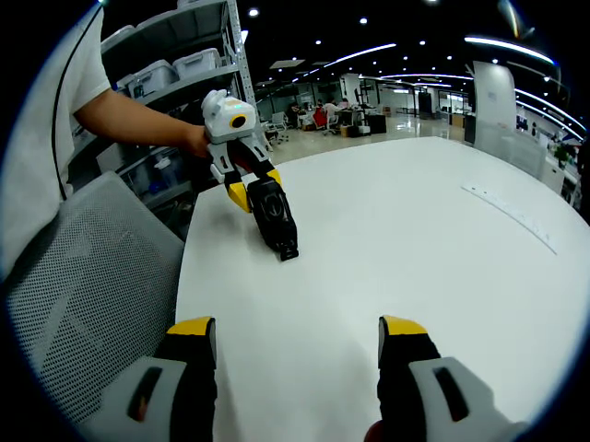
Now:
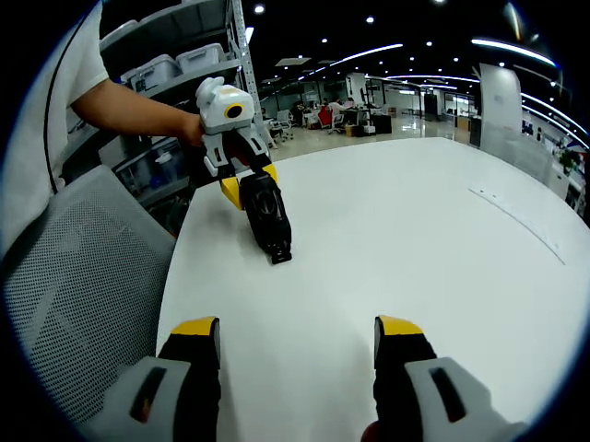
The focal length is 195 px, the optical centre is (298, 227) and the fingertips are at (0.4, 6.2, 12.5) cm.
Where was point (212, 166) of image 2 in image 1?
[219, 173]
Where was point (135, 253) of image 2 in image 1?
[144, 256]
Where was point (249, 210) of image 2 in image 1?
[256, 212]
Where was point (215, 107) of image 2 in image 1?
[220, 118]
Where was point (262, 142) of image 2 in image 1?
[263, 149]
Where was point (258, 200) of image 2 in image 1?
[266, 203]
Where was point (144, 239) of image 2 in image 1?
[153, 243]
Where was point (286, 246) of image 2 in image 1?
[293, 244]
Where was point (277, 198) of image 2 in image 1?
[283, 201]
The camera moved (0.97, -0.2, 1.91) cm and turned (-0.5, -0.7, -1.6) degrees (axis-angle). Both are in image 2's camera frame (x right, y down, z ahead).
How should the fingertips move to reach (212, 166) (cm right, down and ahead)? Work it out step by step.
In image 1: (219, 173)
Lens distortion: too large to triangulate
Depth ≈ 24.5 cm
Right of the camera ≈ -12.0 cm
Down from the camera ≈ -8.7 cm
From the fingertips = (right, down, depth) − fingertips = (-12.0, -8.7, 24.5) − (0.4, 6.2, 12.5) = (-12.4, -14.9, 12.0) cm
Between the fingers? no
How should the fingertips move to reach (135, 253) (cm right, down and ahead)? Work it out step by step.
In image 1: (144, 256)
Lens distortion: too large to triangulate
Depth ≈ 20.2 cm
Right of the camera ≈ -23.1 cm
Down from the camera ≈ 3.7 cm
From the fingertips = (right, down, depth) − fingertips = (-23.1, 3.7, 20.2) − (0.4, 6.2, 12.5) = (-23.5, -2.5, 7.7) cm
Between the fingers? no
